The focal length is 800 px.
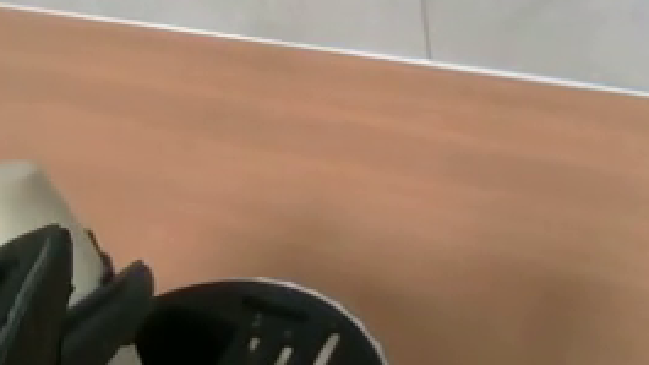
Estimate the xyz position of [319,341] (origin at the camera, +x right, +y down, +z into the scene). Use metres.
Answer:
(-0.002, 0.066, 0.323)

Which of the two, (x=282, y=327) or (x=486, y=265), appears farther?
(x=486, y=265)

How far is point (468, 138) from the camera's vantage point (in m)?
0.714

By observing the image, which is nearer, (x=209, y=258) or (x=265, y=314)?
(x=265, y=314)

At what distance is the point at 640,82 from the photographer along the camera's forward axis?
0.684m

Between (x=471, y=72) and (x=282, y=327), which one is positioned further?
(x=471, y=72)

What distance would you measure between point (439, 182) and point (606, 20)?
18.7cm

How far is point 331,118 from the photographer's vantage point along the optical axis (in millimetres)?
779

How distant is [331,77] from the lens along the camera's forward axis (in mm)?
811

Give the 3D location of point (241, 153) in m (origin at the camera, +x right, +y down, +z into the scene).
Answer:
(-0.081, -0.027, 0.783)

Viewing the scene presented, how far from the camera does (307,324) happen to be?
0.330 m

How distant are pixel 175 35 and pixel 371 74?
25.4cm

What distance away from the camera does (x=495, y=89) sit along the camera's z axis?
0.736 meters

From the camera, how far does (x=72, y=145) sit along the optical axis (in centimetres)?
85.3

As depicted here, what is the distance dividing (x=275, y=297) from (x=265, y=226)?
353 mm

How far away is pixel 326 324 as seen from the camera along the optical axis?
328mm

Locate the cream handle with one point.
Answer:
[15, 206]

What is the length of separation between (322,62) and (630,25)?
0.987ft
